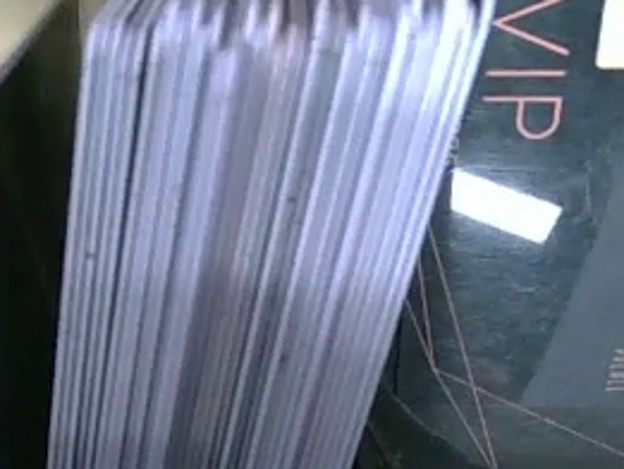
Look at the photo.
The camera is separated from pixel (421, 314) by 5.7 inches.
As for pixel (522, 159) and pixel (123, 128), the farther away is pixel (522, 159).
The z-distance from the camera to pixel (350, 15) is 3.1 inches.
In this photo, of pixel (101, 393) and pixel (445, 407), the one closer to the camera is pixel (101, 393).
